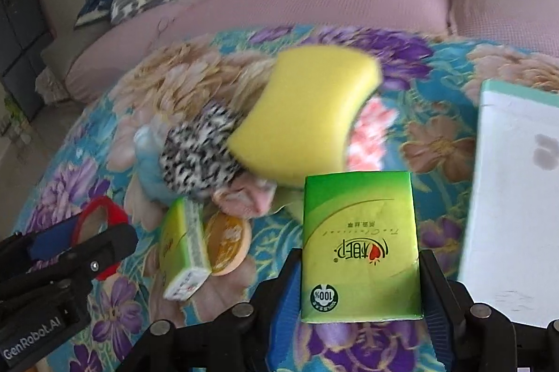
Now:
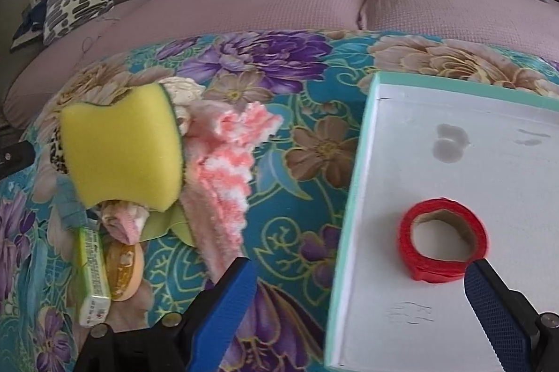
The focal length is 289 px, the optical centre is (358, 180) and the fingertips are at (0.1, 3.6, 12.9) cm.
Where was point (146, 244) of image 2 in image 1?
[251, 221]
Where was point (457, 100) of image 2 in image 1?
[553, 113]
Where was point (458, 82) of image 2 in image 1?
[553, 97]
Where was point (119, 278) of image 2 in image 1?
[221, 252]
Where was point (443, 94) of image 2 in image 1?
[541, 107]
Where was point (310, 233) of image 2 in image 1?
[430, 221]
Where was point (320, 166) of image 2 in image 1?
[436, 161]
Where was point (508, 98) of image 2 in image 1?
out of view
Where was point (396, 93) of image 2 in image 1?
[501, 101]
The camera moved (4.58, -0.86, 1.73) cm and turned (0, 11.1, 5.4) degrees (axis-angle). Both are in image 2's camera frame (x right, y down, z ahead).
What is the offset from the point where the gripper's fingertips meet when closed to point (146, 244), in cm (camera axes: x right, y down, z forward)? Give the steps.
Match in image 1: (251, 221)
Lens distortion: too large to triangulate
Depth ~ 17.6 cm
Right of the camera ~ -16.4 cm
Down from the camera ~ 5.0 cm
Offset = (right, down, depth) - fingertips = (-16.4, 5.0, 17.6) - (0.1, 3.6, 12.9) = (-16.5, 1.4, 4.7) cm
Would the fingertips close on that exact spot? no
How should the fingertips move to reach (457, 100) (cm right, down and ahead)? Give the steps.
Match in image 1: (553, 113)
Lens distortion: too large to triangulate
Depth ~ 24.9 cm
Right of the camera ~ 9.2 cm
Down from the camera ~ -7.4 cm
Offset = (right, down, depth) - fingertips = (9.2, -7.4, 24.9) - (0.1, 3.6, 12.9) = (9.1, -11.0, 12.0) cm
Would the fingertips close on that exact spot? no
